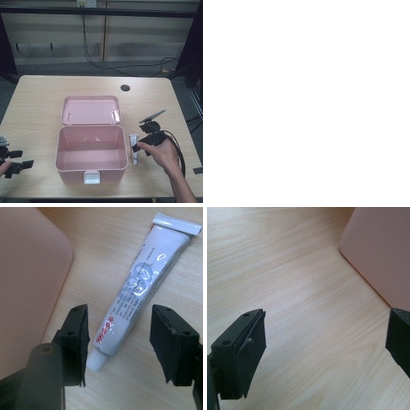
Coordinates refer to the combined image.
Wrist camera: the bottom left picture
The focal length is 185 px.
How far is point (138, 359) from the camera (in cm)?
15.0
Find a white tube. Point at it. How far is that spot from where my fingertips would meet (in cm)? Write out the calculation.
Where the fingertips would meet: pixel (118, 319), depth: about 11.2 cm
White tube: pixel (140, 287), depth: about 13.2 cm
Ahead = object depth - fingertip depth = 13.2 - 11.2 = 2.0 cm
Right of the fingertips: about 1.7 cm
Down from the fingertips: about -2.1 cm
Straight-line distance = sqrt(ahead^2 + right^2 + down^2) = sqrt(2.0^2 + 1.7^2 + (-2.1)^2) = 3.4 cm
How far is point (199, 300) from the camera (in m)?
0.137
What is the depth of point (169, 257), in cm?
13.0
